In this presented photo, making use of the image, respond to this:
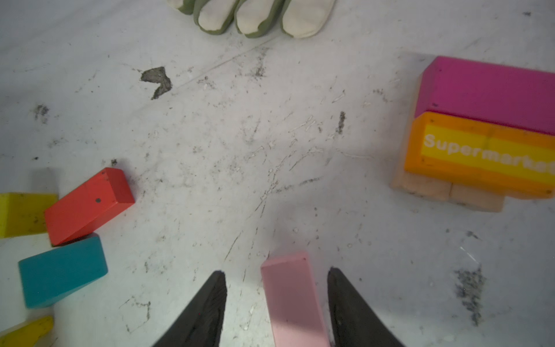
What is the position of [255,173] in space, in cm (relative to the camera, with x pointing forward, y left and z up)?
(14.1, 1.4, -0.4)

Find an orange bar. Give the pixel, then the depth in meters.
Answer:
(480, 156), 0.094 meters

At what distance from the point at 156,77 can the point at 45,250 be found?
0.160m

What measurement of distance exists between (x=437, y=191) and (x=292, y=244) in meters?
0.088

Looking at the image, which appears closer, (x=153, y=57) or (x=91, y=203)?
(x=91, y=203)

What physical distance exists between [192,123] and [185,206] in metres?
0.060

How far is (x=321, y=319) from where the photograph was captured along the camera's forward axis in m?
0.107

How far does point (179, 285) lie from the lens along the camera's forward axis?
137 millimetres

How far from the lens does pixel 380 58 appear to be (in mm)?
138

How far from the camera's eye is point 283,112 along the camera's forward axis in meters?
0.144

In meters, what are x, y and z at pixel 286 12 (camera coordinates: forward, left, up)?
(0.144, -0.009, 0.107)

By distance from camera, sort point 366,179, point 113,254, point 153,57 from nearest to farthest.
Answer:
point 366,179
point 113,254
point 153,57

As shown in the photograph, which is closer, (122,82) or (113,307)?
(113,307)

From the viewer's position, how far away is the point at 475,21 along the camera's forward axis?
0.131 m

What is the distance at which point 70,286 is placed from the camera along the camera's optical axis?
13.4cm

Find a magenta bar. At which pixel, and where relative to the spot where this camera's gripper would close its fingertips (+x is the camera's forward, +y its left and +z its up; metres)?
(486,93), offset (0.003, -0.108, 0.085)

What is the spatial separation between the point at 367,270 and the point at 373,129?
0.279 feet

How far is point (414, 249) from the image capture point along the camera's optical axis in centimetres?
11.8

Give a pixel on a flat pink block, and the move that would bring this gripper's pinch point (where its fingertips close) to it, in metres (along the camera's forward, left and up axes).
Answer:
[292,300], offset (0.015, -0.012, -0.019)

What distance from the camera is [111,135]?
0.542 feet
